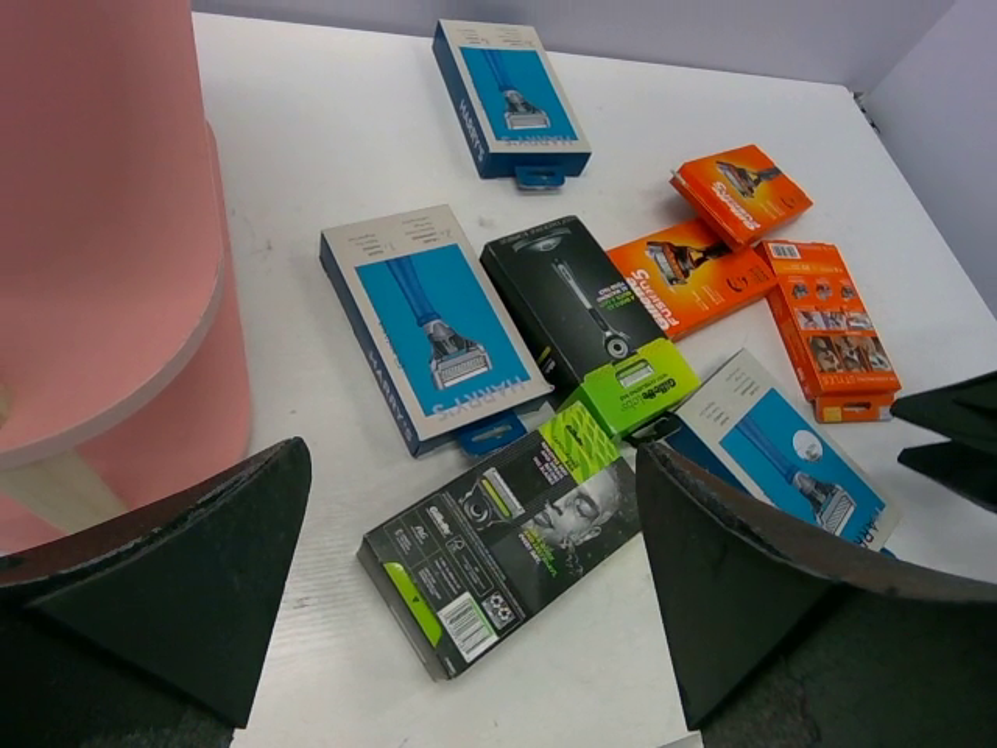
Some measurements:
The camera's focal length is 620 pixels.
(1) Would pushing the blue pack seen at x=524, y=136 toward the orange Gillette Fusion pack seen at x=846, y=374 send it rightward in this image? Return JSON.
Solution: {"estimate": "yes"}
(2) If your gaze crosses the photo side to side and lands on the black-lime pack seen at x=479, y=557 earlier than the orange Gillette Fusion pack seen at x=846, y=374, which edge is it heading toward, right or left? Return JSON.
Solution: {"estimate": "right"}
